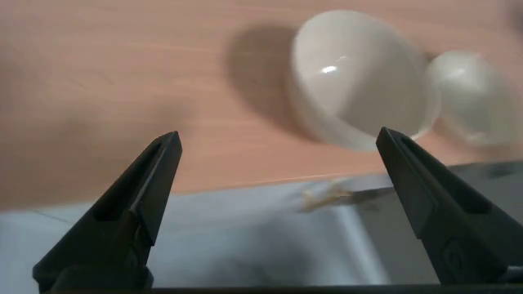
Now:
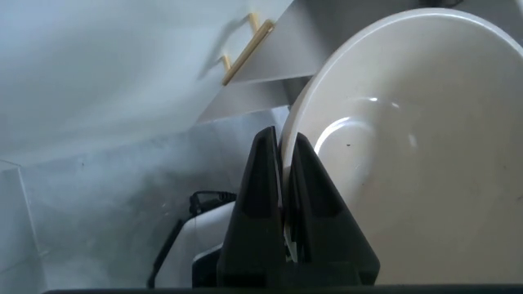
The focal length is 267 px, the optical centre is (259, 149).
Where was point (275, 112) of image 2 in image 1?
[340, 210]
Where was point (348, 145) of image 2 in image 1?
out of view
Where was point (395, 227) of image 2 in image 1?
out of view
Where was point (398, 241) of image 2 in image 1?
out of view
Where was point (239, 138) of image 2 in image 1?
[303, 233]
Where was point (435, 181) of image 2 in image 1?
out of view
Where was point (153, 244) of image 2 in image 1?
out of view
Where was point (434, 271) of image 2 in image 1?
out of view
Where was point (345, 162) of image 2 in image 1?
out of view
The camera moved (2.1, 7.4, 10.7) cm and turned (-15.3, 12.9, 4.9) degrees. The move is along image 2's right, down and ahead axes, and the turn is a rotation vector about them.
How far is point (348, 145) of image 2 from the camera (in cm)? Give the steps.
Same point in image 1: out of view, so can't triangulate
Depth by eye ≈ 17.3 cm
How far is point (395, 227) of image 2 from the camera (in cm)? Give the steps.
Same point in image 1: out of view, so can't triangulate
Depth by eye ≈ 16.7 cm
